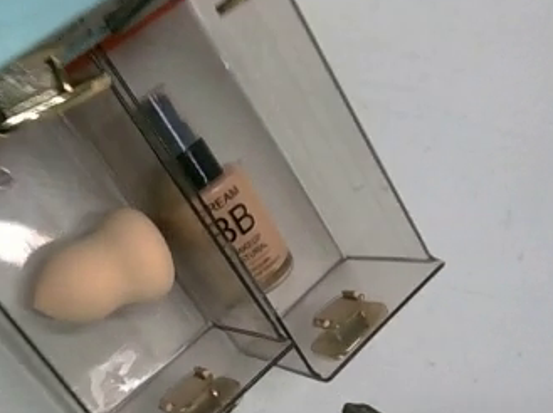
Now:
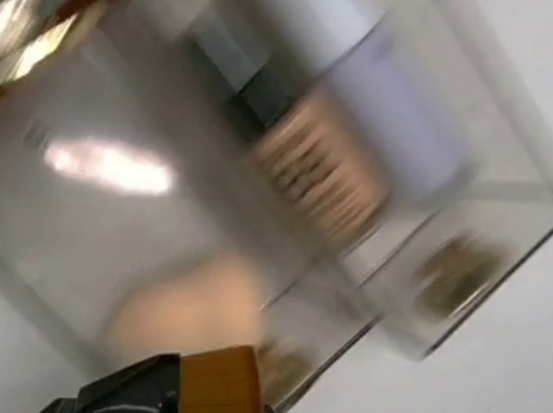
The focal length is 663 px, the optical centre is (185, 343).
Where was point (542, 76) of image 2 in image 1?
[406, 174]
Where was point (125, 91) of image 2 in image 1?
[83, 147]
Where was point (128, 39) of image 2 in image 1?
[89, 106]
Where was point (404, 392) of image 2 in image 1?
out of view
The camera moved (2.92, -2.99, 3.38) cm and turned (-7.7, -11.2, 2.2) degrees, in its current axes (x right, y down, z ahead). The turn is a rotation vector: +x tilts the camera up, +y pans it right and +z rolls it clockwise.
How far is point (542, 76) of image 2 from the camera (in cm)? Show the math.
Match in image 1: (406, 174)
Lens distortion: small
Corrected for the turn = (406, 174) rotated by (7.7, 11.2, -2.2) degrees = (568, 41)
Parallax in y = 41 − 76 = -35 px
Pixels from centre = 41 − 343 = -302 px
Depth = (focal length × move down − pixels from centre × move ahead) ÷ parallax = (663 × (-2.99) − (-302) × 3.38) ÷ (-35) = (-1982.37 − (-1020.76)) ÷ (-35) = -961.61 ÷ (-35) = 27.5 cm
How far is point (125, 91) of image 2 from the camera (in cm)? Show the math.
Match in image 1: (83, 147)
Lens distortion: small
Corrected for the turn = (83, 147) rotated by (7.7, 11.2, -2.2) degrees = (202, 50)
Parallax in x = 202 − 125 = 77 px
Pixels from centre = 202 − 185 = 17 px
Depth = (focal length × move right − pixels from centre × move ahead) ÷ parallax = (663 × 2.92 − 17 × 3.38) ÷ 77 = (1935.96 − 57.46) ÷ 77 = 1878.5 ÷ 77 = 24.4 cm
